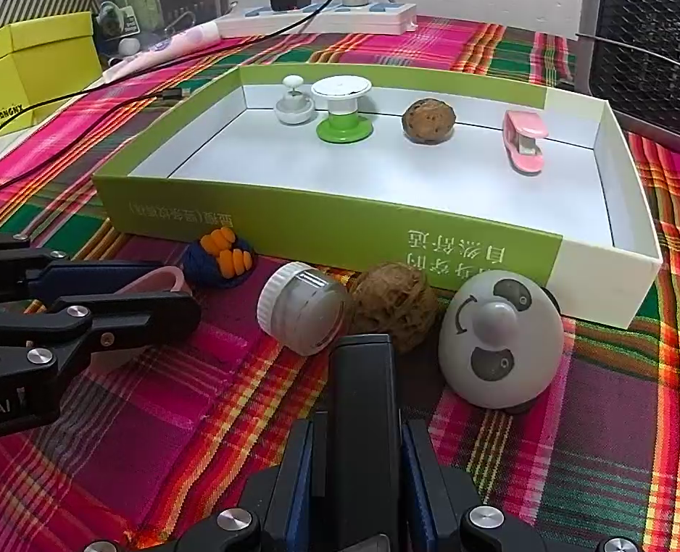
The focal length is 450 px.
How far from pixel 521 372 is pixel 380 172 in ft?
0.443

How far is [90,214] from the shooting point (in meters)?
0.234

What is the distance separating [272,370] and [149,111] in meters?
0.298

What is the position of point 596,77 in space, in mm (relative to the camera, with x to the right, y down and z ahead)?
(167, -137, 240)

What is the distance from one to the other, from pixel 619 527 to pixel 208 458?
0.414ft

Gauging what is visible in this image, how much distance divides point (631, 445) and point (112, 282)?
192 mm

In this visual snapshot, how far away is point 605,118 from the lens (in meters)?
0.207

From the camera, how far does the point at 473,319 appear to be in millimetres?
129

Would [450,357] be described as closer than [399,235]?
Yes

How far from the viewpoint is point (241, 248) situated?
17.7 cm

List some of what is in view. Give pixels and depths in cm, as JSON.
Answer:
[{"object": "box", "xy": [296, 217], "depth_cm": 16.3}]

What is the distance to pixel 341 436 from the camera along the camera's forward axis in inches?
3.93

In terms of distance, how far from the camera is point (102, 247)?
8.22 inches

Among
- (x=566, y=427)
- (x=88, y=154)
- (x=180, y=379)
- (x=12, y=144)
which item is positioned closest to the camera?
(x=566, y=427)

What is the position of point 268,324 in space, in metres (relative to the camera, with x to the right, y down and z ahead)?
(-0.023, 0.015, 0.139)

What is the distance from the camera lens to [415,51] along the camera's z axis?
382 millimetres

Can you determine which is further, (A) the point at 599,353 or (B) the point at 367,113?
(B) the point at 367,113

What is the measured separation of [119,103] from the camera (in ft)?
1.215
